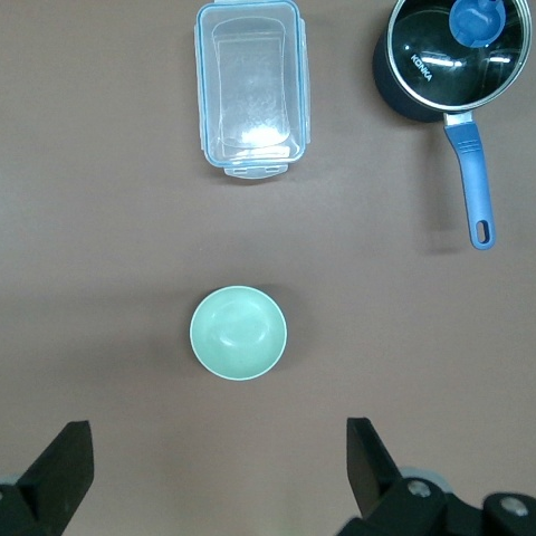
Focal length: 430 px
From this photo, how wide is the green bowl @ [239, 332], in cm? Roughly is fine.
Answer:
14
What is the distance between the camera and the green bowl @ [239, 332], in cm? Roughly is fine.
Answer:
63
